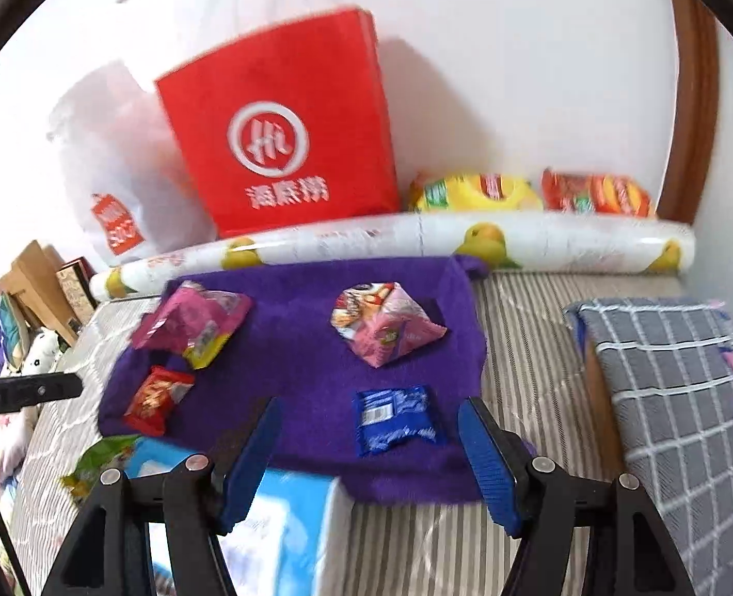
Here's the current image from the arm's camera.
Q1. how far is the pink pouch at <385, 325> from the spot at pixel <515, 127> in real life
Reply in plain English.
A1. I'd say 0.333m.

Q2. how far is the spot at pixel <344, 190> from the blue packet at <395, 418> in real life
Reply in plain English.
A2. I'd say 0.229m.

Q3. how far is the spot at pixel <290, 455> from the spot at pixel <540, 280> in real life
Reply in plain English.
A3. I'd say 0.292m.

